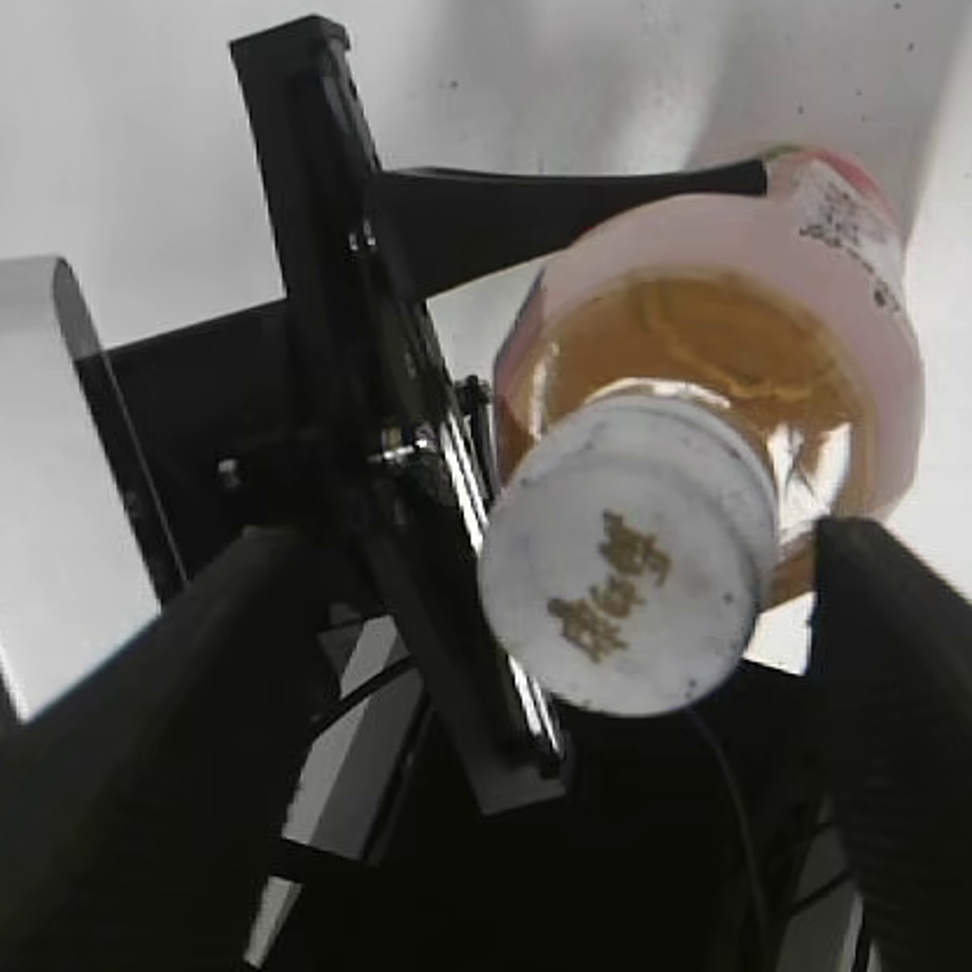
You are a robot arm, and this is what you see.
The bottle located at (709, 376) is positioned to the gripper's right.
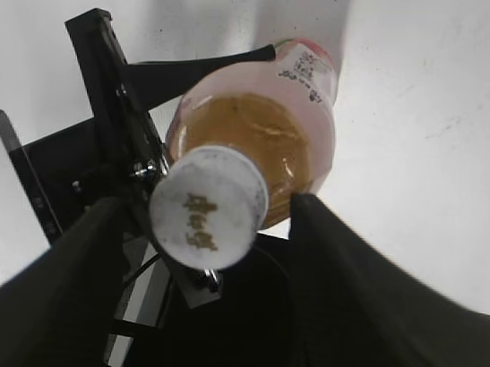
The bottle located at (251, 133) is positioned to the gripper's right.
